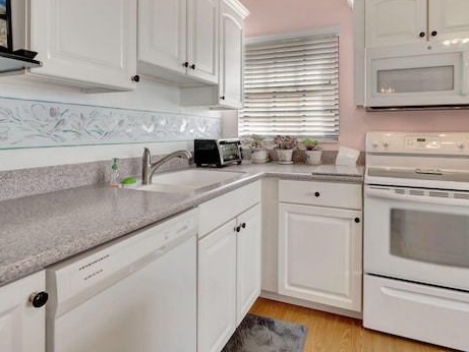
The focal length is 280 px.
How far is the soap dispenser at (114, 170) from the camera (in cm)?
140.1
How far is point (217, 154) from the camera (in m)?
2.074
